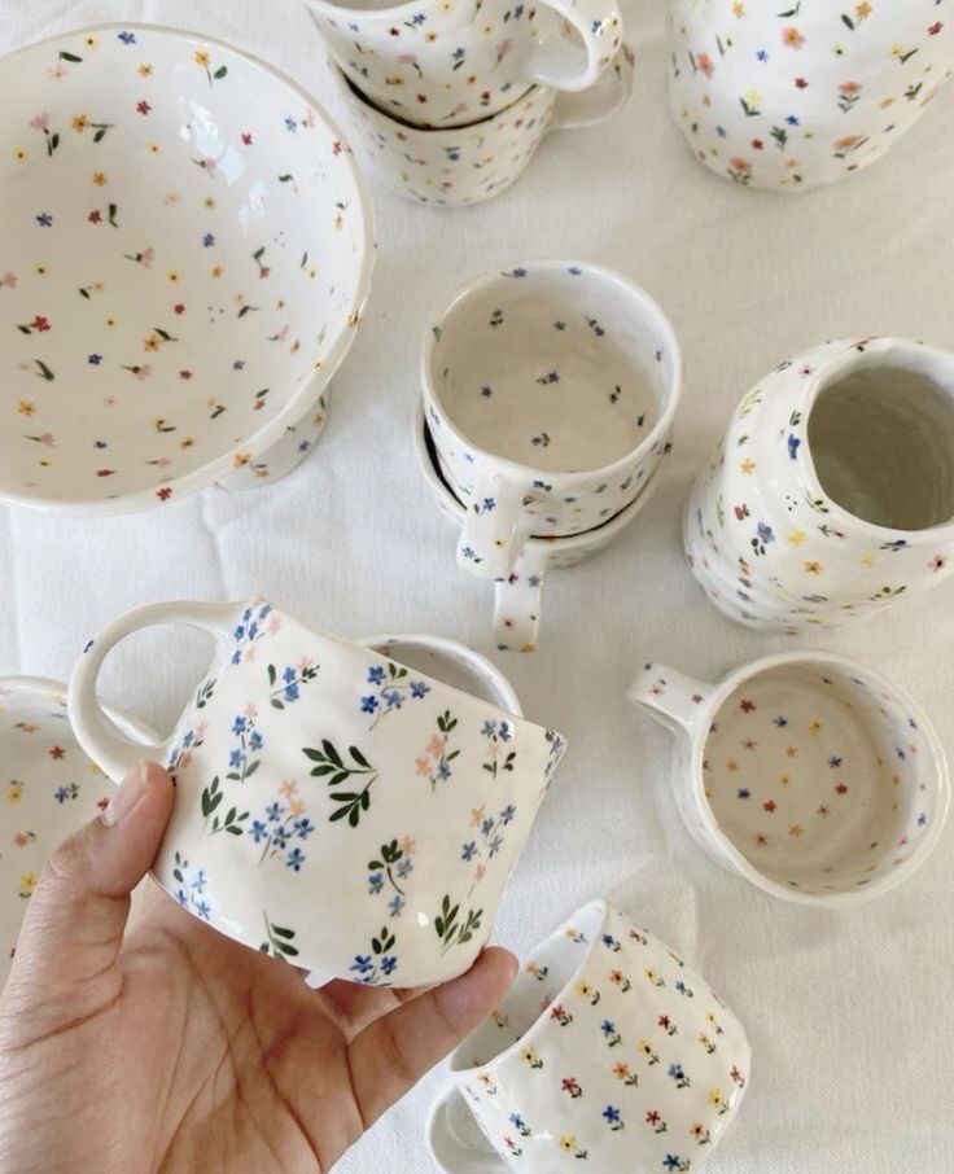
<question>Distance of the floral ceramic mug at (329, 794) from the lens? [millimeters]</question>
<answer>About 387 mm.</answer>
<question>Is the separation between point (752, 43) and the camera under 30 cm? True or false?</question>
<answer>False.</answer>
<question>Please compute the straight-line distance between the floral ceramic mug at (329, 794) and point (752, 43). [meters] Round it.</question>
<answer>About 0.23 m.</answer>
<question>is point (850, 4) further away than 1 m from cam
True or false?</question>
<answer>False.</answer>
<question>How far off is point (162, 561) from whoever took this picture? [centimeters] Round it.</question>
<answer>About 53 cm.</answer>
